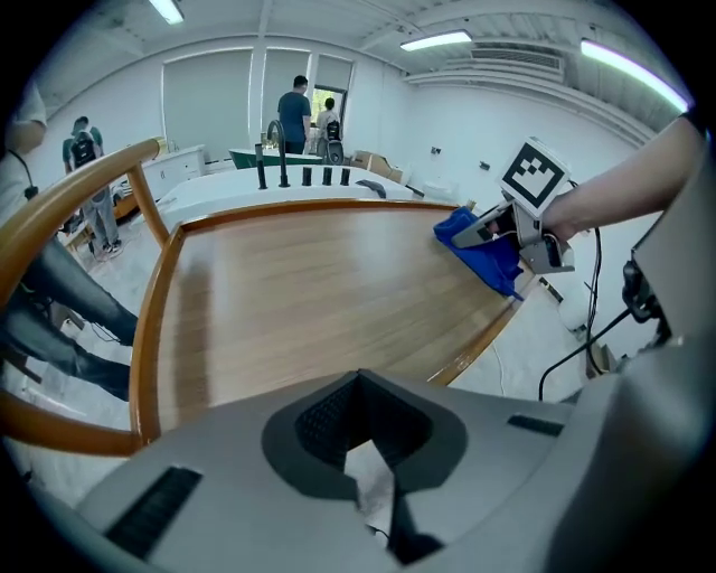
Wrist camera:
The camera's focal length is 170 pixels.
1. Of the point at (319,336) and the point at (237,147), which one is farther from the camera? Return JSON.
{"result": "point at (237,147)"}
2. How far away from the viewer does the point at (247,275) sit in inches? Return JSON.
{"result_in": 6.2}
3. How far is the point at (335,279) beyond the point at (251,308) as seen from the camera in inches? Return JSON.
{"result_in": 1.6}
